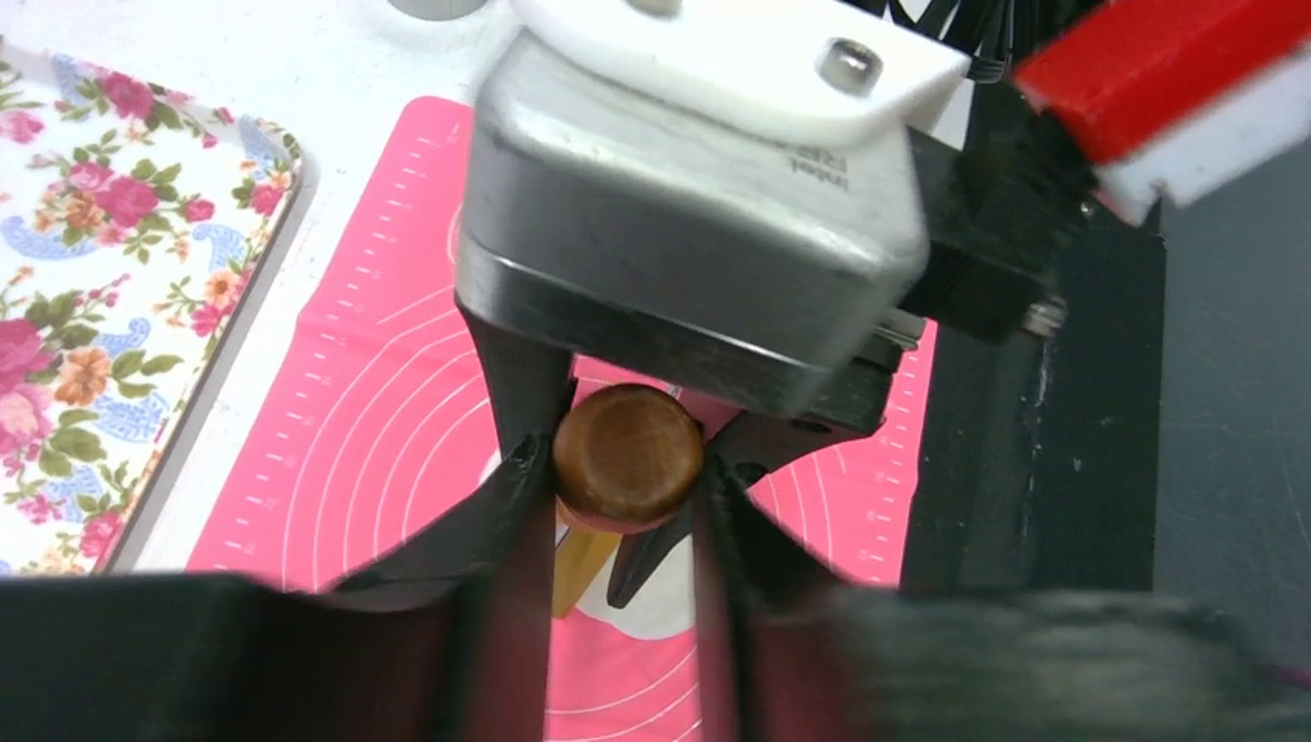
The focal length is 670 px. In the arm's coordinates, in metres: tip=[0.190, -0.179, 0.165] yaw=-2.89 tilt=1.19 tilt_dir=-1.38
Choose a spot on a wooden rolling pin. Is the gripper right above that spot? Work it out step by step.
Wooden rolling pin: pixel (629, 449)
Spot straight below the gripper: (628, 455)
Gap right in the picture ~ -0.003 m
Gap up in the picture ~ -0.004 m
Picture right, in the arm's axes = (cos(yaw), sin(yaw)) = (cos(-2.89), sin(-2.89)) = (-0.969, -0.249)
Picture up, in the arm's axes = (-sin(yaw), cos(yaw)) = (0.249, -0.969)
Move = gap right * picture right + gap up * picture up = -0.003 * (-0.969, -0.249) + (-0.004) * (0.249, -0.969) = (0.002, 0.005) m
Goal = tip + move = (0.190, -0.179) + (0.002, 0.005) = (0.192, -0.174) m
Distance to move = sqrt(0.002**2 + 0.005**2) = 0.005 m
Lined up (within 0.02 m)? 0.005 < 0.02, so yes
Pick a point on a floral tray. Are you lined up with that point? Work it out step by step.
Floral tray: pixel (147, 178)
Spot straight below the gripper: (628, 455)
Gap right in the picture ~ -0.212 m
Gap up in the picture ~ 0.152 m
Picture right, in the arm's axes = (cos(yaw), sin(yaw)) = (cos(-2.89), sin(-2.89)) = (-0.969, -0.249)
Picture up, in the arm's axes = (-sin(yaw), cos(yaw)) = (0.249, -0.969)
Move = gap right * picture right + gap up * picture up = -0.212 * (-0.969, -0.249) + 0.152 * (0.249, -0.969) = (0.243, -0.095) m
Goal = tip + move = (0.190, -0.179) + (0.243, -0.095) = (0.433, -0.274) m
Distance to move = sqrt(0.243**2 + (-0.095)**2) = 0.261 m
Lined up (within 0.02 m)? 0.261 >= 0.02, so no
